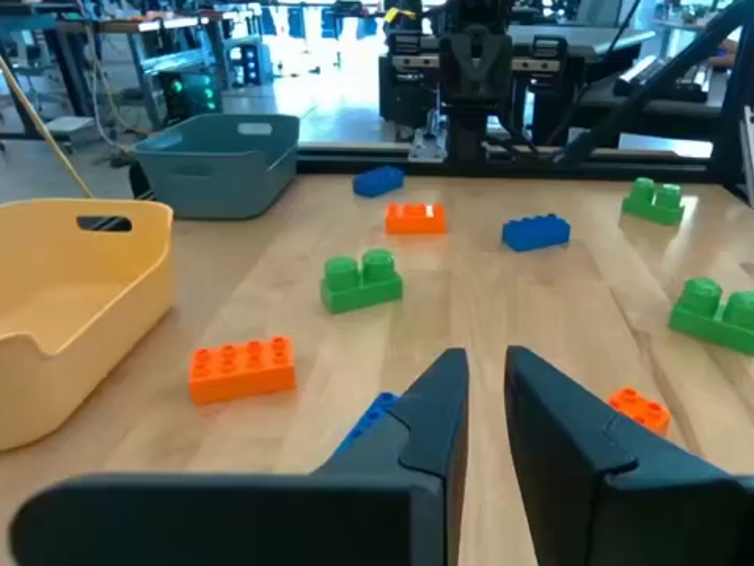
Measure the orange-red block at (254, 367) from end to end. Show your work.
Actual span ~ 6.2 cm
Opposite edges: (189, 378), (293, 362)
Apparent span = sqrt((293 - 189)**2 + (378 - 362)**2) = 105 px
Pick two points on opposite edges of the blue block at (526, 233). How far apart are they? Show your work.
Actual span ~ 7.1 cm
Opposite edges: (503, 238), (569, 226)
Apparent span = sqrt((569 - 503)**2 + (238 - 226)**2) = 67 px
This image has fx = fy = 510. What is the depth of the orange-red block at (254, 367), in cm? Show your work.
Distance from the camera = focal length * actual span / apparent span = 510 * 6.2 / 105 = 30.1 cm
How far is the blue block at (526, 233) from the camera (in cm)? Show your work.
Distance from the camera = focal length * actual span / apparent span = 510 * 7.1 / 67 = 54.0 cm
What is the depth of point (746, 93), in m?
0.65
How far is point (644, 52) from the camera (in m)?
1.25
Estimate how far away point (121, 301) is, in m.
0.33
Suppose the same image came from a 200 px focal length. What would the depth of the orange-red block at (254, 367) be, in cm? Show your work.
Distance from the camera = focal length * actual span / apparent span = 200 * 6.2 / 105 = 11.8 cm
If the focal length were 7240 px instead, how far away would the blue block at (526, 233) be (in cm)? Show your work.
Distance from the camera = focal length * actual span / apparent span = 7240 * 7.1 / 67 = 767.2 cm
